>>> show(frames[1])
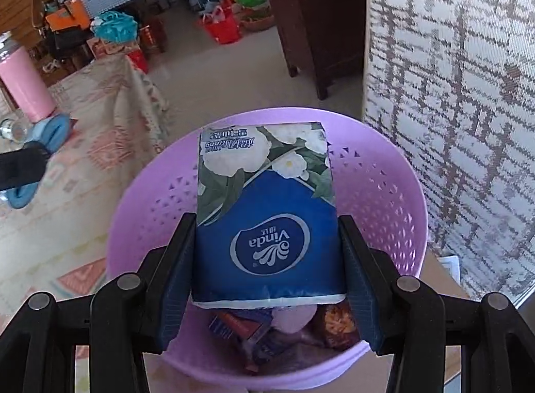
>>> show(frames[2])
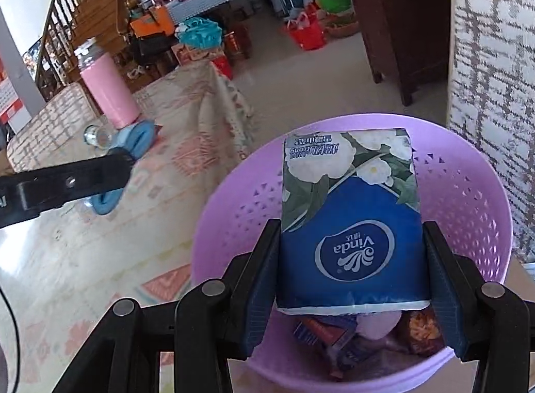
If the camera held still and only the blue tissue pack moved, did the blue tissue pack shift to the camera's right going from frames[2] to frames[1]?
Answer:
no
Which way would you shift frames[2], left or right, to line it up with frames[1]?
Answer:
left
